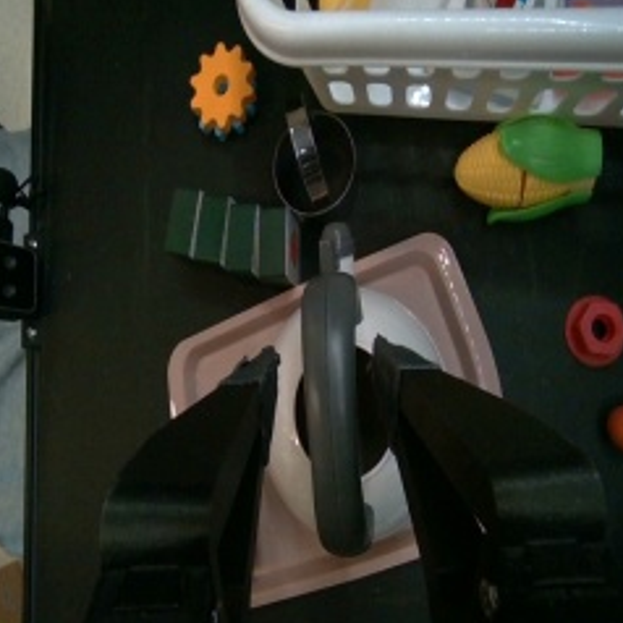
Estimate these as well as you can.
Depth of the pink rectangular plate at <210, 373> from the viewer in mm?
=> 287 mm.
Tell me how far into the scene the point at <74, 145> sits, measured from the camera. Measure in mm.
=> 332 mm.
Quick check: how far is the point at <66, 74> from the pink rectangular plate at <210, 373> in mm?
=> 233 mm.
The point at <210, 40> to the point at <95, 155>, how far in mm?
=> 115 mm.
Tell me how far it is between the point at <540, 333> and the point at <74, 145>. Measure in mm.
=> 360 mm.
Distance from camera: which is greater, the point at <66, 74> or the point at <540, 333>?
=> The point at <66, 74>.
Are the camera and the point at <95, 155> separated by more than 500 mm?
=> No.
